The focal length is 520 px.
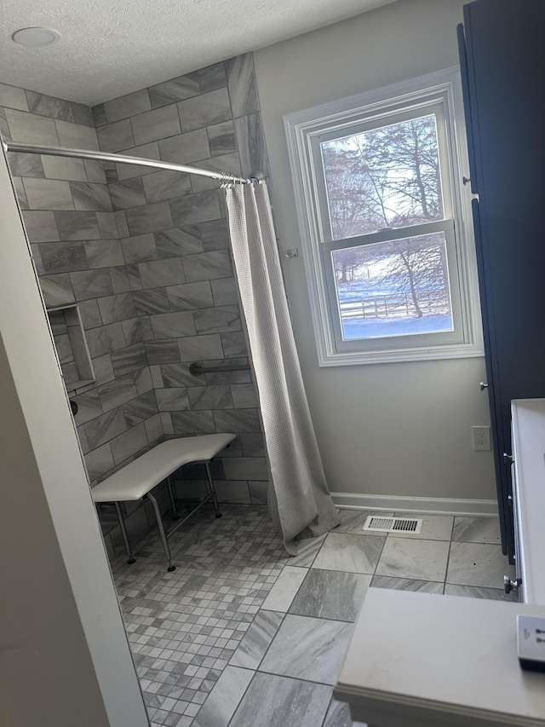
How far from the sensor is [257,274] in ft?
8.45

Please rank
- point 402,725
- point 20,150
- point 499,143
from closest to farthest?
point 402,725
point 20,150
point 499,143

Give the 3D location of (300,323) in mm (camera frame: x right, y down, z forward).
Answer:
(151, -219, 2828)

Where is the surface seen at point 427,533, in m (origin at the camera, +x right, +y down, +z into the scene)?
(0.78, 0.85, 2.60)

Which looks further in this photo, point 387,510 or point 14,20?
point 387,510

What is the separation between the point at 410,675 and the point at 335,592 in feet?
5.59

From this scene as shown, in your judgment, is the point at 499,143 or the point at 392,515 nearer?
the point at 499,143

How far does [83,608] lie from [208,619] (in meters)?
1.17

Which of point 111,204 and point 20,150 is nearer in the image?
point 20,150

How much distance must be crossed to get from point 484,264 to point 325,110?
1.19m

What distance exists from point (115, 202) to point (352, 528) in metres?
2.31

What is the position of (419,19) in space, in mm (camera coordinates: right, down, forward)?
(647, -1515, 2275)

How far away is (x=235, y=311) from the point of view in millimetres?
2953

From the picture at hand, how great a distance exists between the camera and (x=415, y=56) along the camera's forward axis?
2314mm

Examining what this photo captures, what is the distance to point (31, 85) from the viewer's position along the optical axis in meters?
2.54

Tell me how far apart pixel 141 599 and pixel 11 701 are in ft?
3.69

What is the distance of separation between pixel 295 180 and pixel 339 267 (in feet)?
1.63

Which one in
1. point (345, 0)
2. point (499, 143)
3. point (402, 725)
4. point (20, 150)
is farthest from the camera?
point (345, 0)

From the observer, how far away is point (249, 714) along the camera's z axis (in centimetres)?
173

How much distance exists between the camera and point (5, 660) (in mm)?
1322

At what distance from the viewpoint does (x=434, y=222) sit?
249cm

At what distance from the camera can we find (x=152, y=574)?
2654 millimetres

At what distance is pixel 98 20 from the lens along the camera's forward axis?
202 cm
